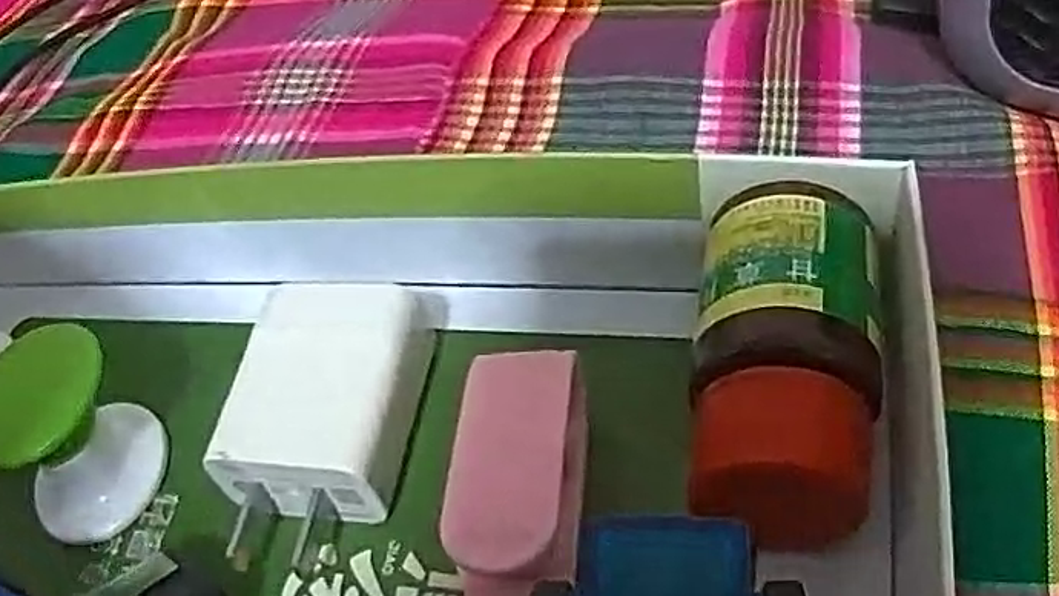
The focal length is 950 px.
Q1. hey, quick one: which side does the brown bottle need to scoot toward to be centred horizontally in the picture?
A1. left

Q2. To get to the brown bottle in this view, which way must the pink clip slide, left or right?
A2. right

Q3. Would the robot find the brown bottle too wide for its fingers, which open to 6cm?
A3. no

Q4. If someone slid the pink clip over to the brown bottle, would it travel up or down in the frame?
A4. up

